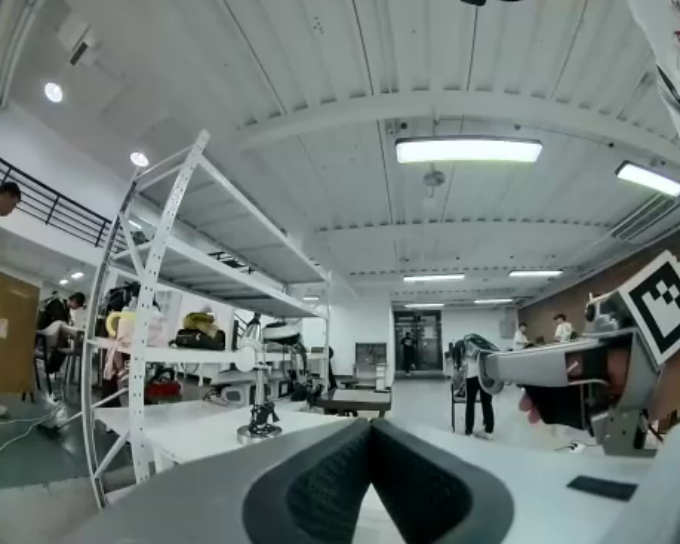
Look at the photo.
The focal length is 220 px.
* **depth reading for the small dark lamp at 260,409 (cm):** 61
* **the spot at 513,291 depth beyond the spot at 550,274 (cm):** 91
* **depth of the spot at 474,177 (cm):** 213
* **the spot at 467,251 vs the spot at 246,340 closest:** spot at 246,340
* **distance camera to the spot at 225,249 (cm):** 181
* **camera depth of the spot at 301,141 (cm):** 197
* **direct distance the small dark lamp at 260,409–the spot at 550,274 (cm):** 523
